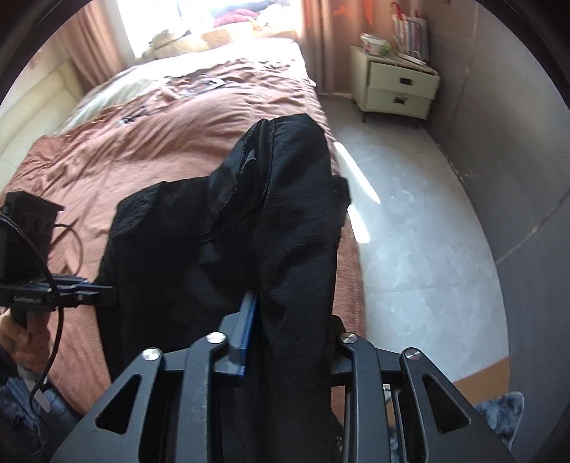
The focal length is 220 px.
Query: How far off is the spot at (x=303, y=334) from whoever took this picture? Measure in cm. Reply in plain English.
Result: The camera is 7.6 centimeters from the spot at (x=303, y=334).
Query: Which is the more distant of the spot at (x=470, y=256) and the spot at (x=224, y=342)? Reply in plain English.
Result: My answer is the spot at (x=470, y=256).
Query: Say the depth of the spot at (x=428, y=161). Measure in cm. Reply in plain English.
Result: The spot at (x=428, y=161) sits about 96.6 centimeters away.
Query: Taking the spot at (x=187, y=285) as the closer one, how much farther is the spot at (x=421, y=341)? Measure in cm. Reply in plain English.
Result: 41.5 centimeters farther.
